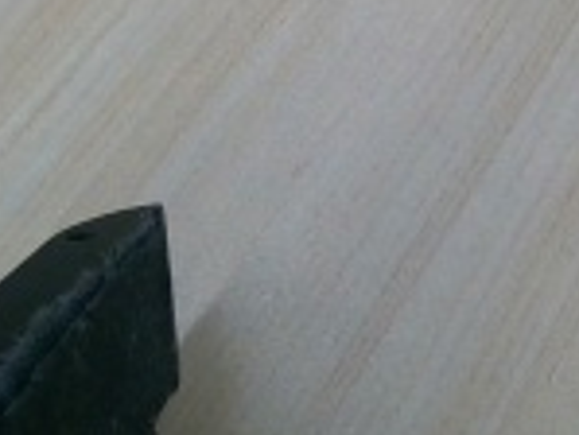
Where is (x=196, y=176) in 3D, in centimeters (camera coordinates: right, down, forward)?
(-1.2, -0.6, 12.0)

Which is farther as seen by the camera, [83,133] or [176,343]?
[83,133]

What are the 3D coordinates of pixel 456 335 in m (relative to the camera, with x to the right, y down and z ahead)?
(0.021, 0.015, 0.105)

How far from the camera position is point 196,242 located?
0.380 ft

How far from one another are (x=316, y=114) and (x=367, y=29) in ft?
0.06

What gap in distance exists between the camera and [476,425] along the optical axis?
9.9cm

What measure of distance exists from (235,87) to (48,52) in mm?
29

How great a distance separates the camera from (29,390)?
6.7cm

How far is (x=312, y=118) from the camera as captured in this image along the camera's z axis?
122mm

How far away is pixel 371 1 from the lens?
5.13 inches

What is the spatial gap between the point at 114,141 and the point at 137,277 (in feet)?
0.15

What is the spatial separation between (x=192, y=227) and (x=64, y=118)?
0.089ft

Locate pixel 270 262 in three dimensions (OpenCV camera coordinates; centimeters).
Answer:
(-0.2, 0.6, 11.3)

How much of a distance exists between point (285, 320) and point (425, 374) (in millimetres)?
19

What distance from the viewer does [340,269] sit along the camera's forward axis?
111mm

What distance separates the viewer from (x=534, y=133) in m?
0.12

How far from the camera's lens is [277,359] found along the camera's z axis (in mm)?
107

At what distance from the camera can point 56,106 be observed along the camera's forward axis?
12.9 centimetres

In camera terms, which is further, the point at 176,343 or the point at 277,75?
the point at 277,75

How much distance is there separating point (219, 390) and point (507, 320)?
3.7 centimetres
